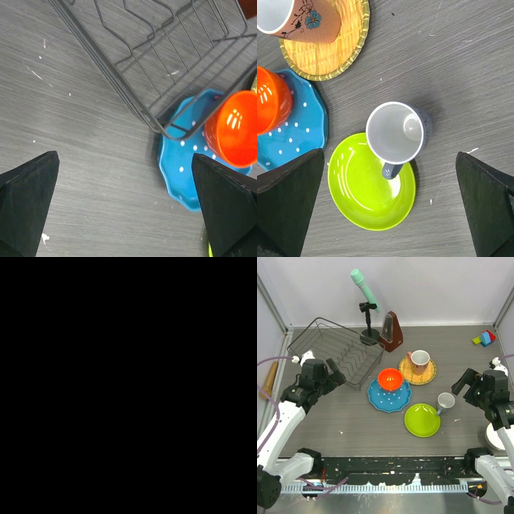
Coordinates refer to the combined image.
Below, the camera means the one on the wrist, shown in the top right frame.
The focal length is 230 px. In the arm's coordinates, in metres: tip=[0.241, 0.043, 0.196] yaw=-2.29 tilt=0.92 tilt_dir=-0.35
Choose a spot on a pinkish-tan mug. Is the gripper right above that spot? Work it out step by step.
Pinkish-tan mug: at (316, 24)
Spot straight below the gripper: (447, 136)
Error right in the image ~ -0.158 m
Error up in the image ~ 0.149 m
Image right, in the arm's axes = (cos(yaw), sin(yaw)) = (cos(-2.29), sin(-2.29)) = (-0.659, -0.752)
Image up, in the arm's axes = (-sin(yaw), cos(yaw)) = (0.752, -0.659)
Move = error right * image right + error up * image up = -0.158 * (-0.659, -0.752) + 0.149 * (0.752, -0.659) = (0.216, 0.021) m
Target = tip + move = (0.241, 0.043) + (0.216, 0.021) = (0.457, 0.064) m
Distance to move = sqrt(0.216**2 + 0.021**2) = 0.217 m
Lined up (within 0.02 m)? 0.217 >= 0.02, so no
